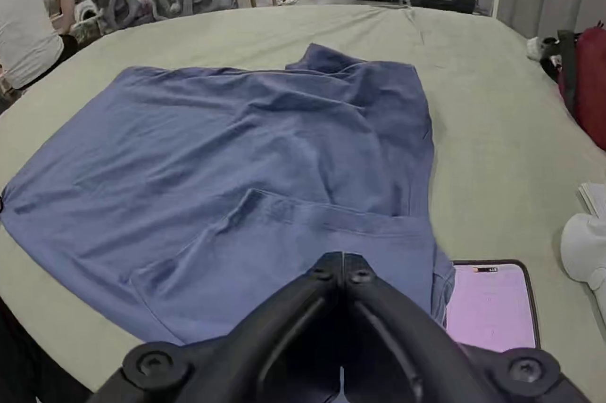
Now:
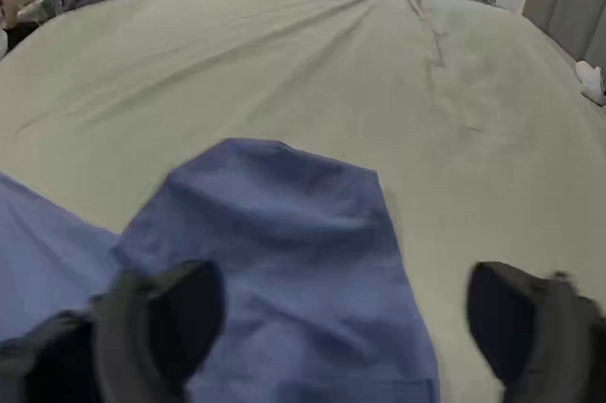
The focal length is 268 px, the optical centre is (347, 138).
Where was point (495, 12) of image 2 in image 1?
[475, 17]
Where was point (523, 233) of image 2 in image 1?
[460, 96]
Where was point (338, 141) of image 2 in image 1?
hidden
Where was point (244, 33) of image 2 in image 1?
[302, 32]
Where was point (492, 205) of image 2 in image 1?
[442, 87]
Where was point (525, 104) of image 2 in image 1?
[473, 58]
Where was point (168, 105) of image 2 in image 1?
[269, 60]
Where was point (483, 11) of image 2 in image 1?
[464, 16]
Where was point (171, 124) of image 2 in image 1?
[275, 65]
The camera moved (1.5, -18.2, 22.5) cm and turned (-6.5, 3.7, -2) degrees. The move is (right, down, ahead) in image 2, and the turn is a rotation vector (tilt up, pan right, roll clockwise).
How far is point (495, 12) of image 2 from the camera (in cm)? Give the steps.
In image 1: (475, 17)
Lens distortion: too large to triangulate
Depth: about 61.6 cm
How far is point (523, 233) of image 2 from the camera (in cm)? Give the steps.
In image 1: (460, 96)
Lens distortion: too large to triangulate
Depth: about 17.7 cm
